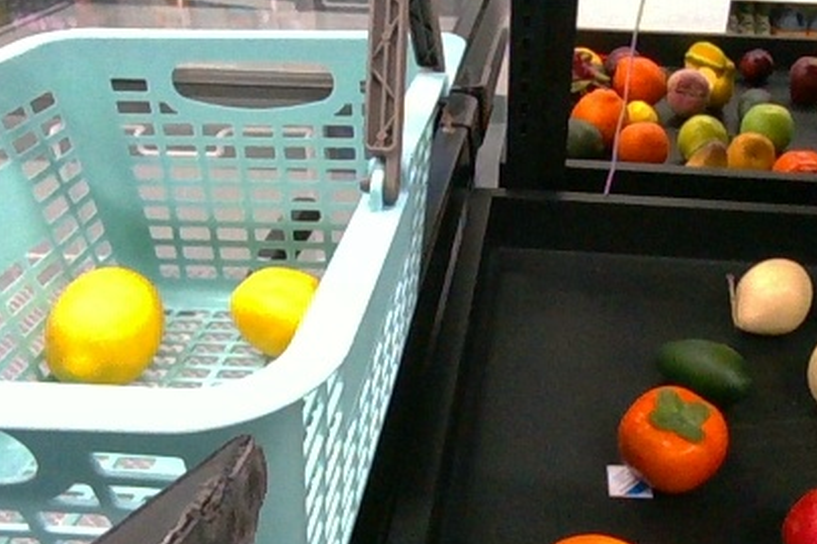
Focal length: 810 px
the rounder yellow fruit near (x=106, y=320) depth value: 465 millimetres
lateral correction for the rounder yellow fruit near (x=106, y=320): left
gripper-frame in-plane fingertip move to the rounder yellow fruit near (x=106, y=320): 244 millimetres left, then 173 millimetres down
